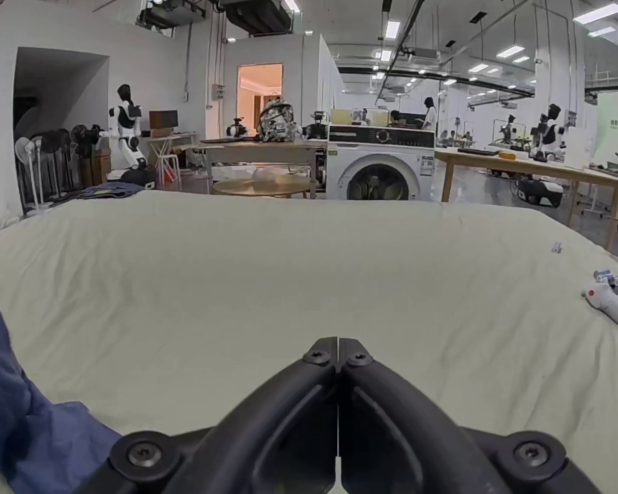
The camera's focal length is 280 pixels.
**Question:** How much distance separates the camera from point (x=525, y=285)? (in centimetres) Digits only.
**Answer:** 43.6

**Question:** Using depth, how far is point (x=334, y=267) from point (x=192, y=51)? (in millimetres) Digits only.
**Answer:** 6799

